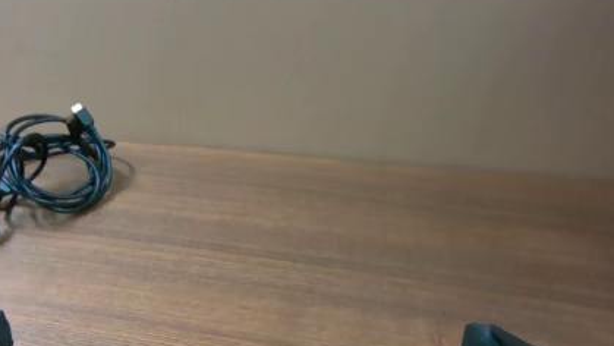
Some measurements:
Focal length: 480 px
**Check whether the distance from the camera to the spot at (x=339, y=236) is below 290 mm. Yes or no?**
no

**What is the distance between the camera and the spot at (x=362, y=203)? Answer in mm. Leave out the unit.**
532

**For this image, determine the depth of the spot at (x=384, y=166). Answer in mm. Leave out the unit.**
625

